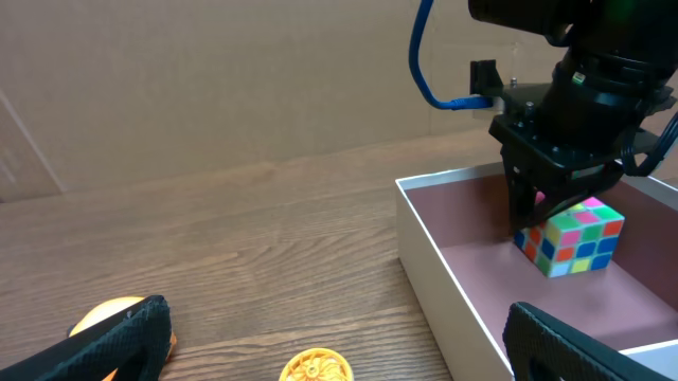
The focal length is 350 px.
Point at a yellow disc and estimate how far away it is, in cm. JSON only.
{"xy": [319, 364], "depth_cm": 23.9}
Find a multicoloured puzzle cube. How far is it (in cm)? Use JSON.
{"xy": [568, 245], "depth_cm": 28.8}
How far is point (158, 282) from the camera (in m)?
0.371
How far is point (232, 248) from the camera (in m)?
0.407
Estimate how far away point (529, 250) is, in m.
0.327
